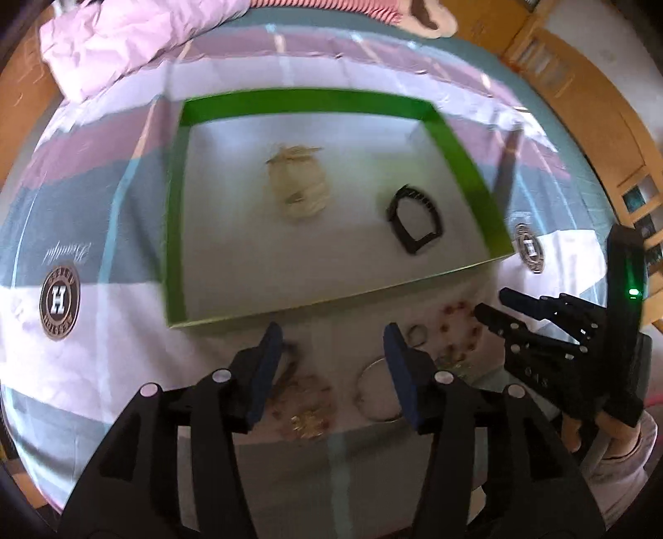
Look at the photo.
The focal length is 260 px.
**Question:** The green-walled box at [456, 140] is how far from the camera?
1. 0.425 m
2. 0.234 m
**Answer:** 2

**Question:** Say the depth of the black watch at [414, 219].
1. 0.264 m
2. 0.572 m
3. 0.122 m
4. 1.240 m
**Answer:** 1

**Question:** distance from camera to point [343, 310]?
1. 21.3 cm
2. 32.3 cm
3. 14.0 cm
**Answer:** 1

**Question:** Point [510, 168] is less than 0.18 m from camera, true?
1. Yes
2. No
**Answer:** 2

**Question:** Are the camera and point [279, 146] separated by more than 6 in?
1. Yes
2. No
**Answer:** 1

